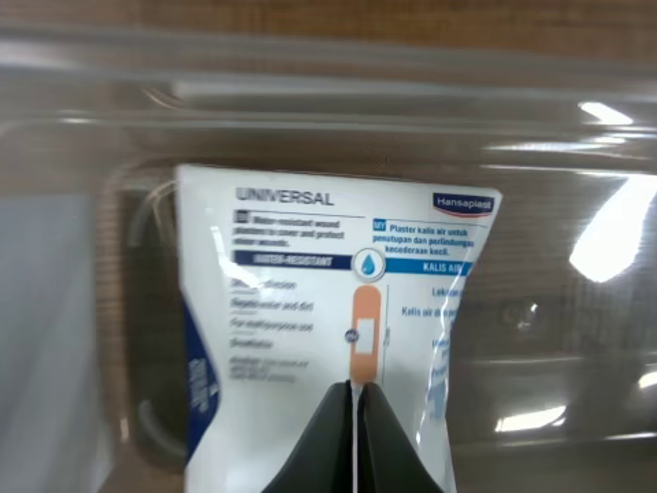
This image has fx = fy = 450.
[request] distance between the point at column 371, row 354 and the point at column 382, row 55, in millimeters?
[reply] ~98mm.
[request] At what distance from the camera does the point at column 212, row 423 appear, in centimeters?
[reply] ~11.5cm.
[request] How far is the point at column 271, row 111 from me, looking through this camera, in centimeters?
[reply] ~14.8cm.
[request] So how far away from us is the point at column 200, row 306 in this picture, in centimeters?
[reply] ~11.1cm.
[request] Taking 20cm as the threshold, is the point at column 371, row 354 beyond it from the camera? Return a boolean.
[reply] False
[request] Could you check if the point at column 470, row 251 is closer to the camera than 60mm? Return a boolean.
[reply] False
